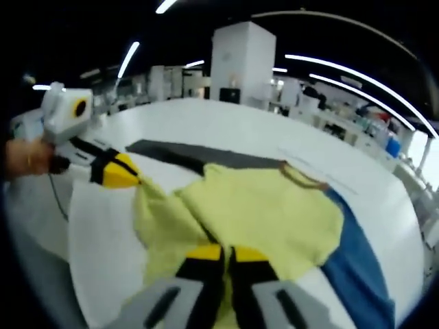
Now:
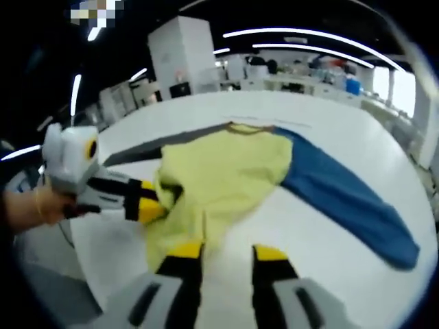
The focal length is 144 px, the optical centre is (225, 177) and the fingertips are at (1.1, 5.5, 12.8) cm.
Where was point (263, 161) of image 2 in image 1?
[313, 234]
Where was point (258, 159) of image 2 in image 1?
[308, 229]
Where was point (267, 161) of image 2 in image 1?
[317, 236]
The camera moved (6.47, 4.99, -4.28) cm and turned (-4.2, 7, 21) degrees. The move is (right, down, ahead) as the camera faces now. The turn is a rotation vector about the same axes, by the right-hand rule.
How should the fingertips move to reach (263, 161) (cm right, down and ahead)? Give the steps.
In image 1: (313, 234)
Lens distortion: too large to triangulate
Depth ≈ 24.0 cm
Right of the camera ≈ 6.5 cm
Down from the camera ≈ -2.8 cm
From the fingertips = (right, down, depth) - fingertips = (6.5, -2.8, 24.0) - (1.1, 5.5, 12.8) = (5.4, -8.3, 11.2) cm
Is that point where the fingertips would close? no
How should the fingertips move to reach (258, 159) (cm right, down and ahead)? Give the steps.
In image 1: (308, 229)
Lens distortion: too large to triangulate
Depth ≈ 24.8 cm
Right of the camera ≈ 5.8 cm
Down from the camera ≈ -3.3 cm
From the fingertips = (right, down, depth) - fingertips = (5.8, -3.3, 24.8) - (1.1, 5.5, 12.8) = (4.7, -8.8, 12.0) cm
Is that point where the fingertips would close? no
